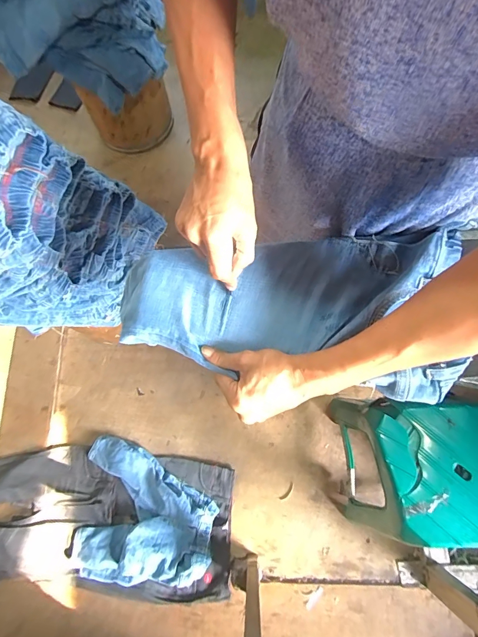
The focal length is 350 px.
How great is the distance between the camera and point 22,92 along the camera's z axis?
204.0 cm

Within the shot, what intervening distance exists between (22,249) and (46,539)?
1.07 metres

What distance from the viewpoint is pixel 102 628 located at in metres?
1.14

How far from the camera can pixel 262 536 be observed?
115.0 centimetres

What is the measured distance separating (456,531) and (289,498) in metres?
0.57

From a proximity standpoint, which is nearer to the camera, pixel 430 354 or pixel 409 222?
pixel 430 354

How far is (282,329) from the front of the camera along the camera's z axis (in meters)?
0.43

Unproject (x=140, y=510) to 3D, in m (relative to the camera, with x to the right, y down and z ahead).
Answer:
(-0.326, 0.637, 1.165)

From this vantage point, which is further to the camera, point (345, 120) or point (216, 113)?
point (216, 113)

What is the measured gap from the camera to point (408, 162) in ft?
1.08

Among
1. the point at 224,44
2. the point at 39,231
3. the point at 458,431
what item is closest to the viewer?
the point at 224,44

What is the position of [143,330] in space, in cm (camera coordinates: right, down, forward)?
(-12.2, 1.5, 44.8)

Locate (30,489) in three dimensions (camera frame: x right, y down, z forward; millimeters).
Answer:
(-716, 587, 1203)

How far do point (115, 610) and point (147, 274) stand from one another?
123.3 cm

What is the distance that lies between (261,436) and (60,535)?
74.1 cm

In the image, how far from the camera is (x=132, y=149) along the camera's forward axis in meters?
1.79

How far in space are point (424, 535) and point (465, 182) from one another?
0.69 m

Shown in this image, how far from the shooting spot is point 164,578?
41.73 inches

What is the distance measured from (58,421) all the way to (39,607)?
59.7 cm

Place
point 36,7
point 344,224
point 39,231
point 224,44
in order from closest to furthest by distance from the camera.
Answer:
point 224,44
point 344,224
point 39,231
point 36,7

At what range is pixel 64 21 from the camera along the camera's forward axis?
1130 mm

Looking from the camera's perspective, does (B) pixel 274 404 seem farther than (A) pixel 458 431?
No

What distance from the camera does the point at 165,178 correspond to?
1.62 meters
